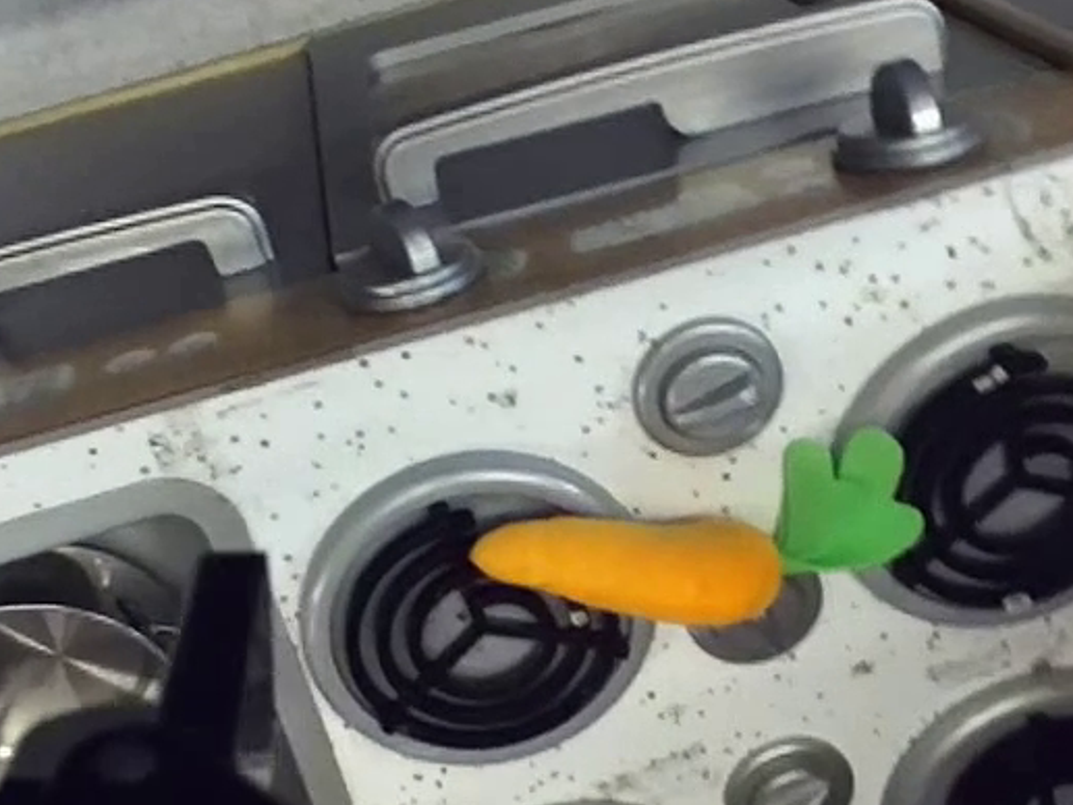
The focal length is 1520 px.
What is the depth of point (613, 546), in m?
0.535
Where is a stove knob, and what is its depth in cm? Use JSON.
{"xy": [912, 142], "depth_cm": 54.2}
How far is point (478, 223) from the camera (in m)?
0.617
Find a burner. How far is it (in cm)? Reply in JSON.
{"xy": [478, 660], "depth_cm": 58.6}
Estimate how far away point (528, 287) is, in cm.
54.9
